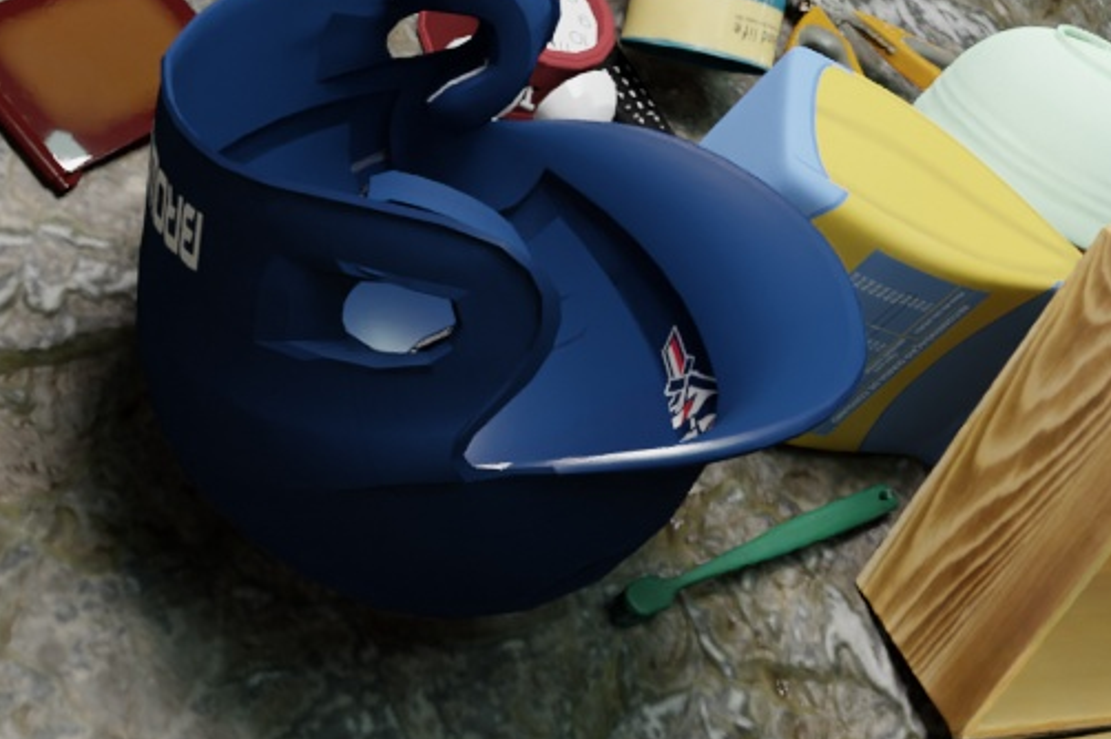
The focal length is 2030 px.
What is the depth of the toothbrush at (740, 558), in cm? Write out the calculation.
Edges: (608, 614), (896, 493)
Real size parallel to the image plane ≈ 14.0 cm
Apparent size = √((896 − 608)² + (614 − 493)²) = 312 px
Distance from the camera = focal length × real size ÷ apparent size = 2030 × 14.0 ÷ 312 = 91.1 cm
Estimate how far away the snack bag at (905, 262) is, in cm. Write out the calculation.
Edges: (699, 143), (993, 379)
Real size parallel to the image plane ≈ 17.7 cm
Apparent size = √((993 − 699)² + (379 − 143)²) = 377 px
Distance from the camera = focal length × real size ÷ apparent size = 2030 × 17.7 ÷ 377 = 95.3 cm
